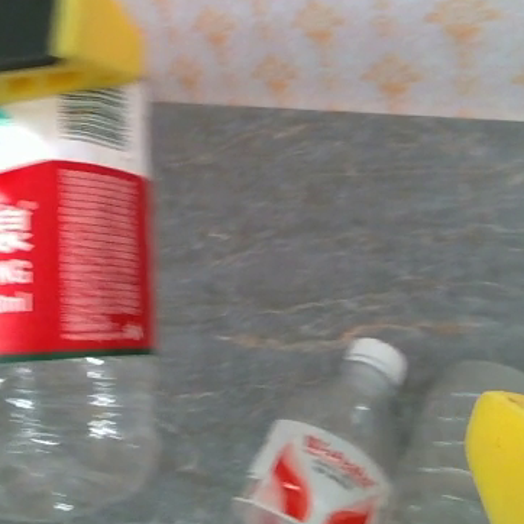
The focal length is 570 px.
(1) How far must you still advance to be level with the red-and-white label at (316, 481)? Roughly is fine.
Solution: 0.11 metres along the approach axis.
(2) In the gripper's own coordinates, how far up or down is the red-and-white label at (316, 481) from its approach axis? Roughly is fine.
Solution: It's 0.16 metres down.
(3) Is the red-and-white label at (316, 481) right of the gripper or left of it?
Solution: The red-and-white label at (316, 481)? right.
